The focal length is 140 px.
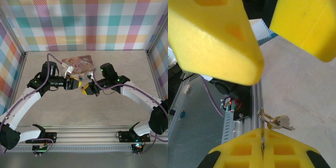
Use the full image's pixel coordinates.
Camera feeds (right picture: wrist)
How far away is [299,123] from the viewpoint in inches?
12.97

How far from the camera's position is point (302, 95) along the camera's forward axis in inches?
14.43

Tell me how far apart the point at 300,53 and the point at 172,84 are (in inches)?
156.80

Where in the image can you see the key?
(262, 126)

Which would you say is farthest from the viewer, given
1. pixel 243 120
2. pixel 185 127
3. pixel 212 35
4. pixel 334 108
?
pixel 185 127

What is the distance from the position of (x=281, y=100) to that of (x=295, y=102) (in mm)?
45

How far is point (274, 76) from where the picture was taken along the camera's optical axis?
0.472 m

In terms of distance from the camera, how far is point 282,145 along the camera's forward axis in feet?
0.228

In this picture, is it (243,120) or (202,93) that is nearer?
(243,120)

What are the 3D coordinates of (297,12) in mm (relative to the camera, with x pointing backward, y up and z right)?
(-79, 42, 27)

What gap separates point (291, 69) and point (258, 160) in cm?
41.7

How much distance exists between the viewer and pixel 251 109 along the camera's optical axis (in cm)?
44.5

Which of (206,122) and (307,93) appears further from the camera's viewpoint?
(206,122)

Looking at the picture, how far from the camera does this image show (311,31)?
75 millimetres

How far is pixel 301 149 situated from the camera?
0.062m

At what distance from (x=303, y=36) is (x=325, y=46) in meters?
0.016

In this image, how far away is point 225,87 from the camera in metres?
0.416

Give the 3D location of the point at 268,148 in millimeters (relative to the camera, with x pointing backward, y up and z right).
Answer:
(-66, -31, 8)
